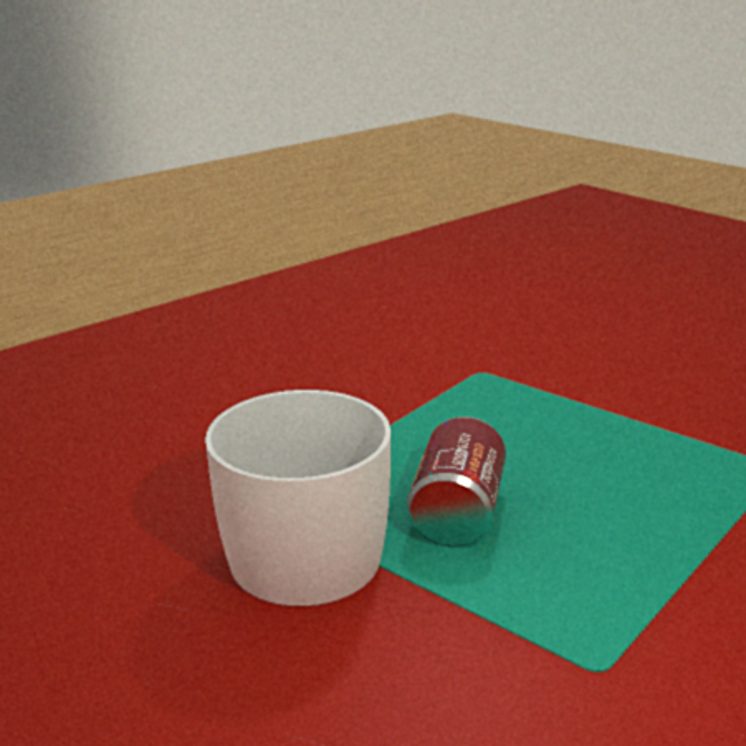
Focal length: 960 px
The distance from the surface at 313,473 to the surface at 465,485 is 146mm.
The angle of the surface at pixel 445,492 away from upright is 0°.
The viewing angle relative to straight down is 64°.
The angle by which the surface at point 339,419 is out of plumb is 1°.
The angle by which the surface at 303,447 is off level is 87°.
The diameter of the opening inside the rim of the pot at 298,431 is 140mm.
